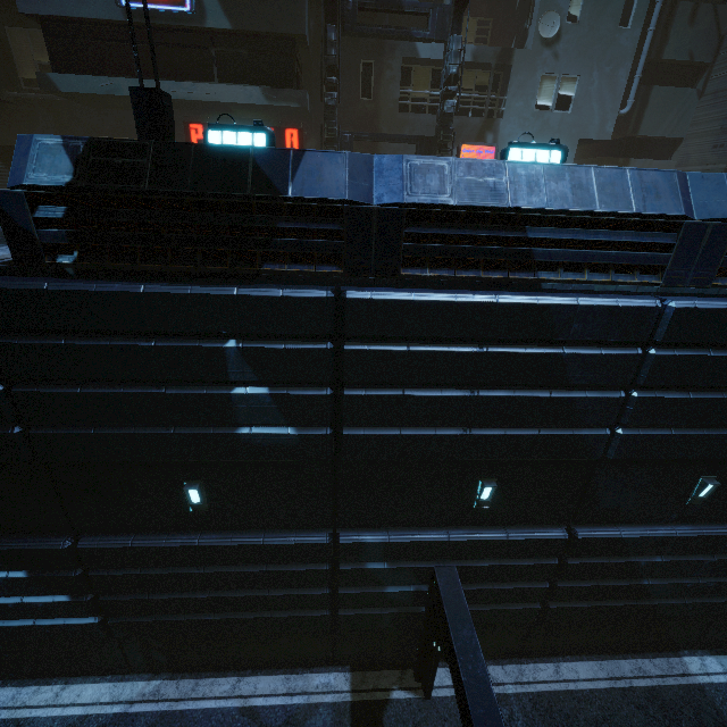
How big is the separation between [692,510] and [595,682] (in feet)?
21.7

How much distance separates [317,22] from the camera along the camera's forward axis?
14.3 m

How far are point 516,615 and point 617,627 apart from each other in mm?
3845

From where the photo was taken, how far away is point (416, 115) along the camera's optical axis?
51.9ft

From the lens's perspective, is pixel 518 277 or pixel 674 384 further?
pixel 674 384

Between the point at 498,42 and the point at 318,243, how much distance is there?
65.6 ft

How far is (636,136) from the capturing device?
18.4 meters

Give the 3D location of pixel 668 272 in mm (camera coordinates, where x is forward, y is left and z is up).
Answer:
(6793, -5700, 1709)

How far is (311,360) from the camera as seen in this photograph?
667 centimetres

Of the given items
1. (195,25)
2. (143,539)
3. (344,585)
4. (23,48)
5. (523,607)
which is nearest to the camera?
(143,539)

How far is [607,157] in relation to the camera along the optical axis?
60.1 feet

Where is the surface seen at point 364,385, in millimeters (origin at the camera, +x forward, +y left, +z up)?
(7168, -11, -437)

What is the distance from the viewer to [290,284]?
648 cm

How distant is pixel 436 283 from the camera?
6.62 meters

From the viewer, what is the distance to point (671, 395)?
7.50 m

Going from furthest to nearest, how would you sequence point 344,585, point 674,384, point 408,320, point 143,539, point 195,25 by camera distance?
1. point 195,25
2. point 344,585
3. point 143,539
4. point 674,384
5. point 408,320

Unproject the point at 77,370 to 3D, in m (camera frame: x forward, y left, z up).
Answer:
(6.49, 5.10, -0.13)

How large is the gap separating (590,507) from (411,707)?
25.8 ft

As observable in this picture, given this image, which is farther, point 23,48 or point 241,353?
point 23,48

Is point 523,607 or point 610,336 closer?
point 610,336

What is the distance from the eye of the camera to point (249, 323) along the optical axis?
6301 millimetres

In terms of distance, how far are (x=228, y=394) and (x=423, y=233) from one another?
15.3 feet

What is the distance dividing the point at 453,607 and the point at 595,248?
822cm
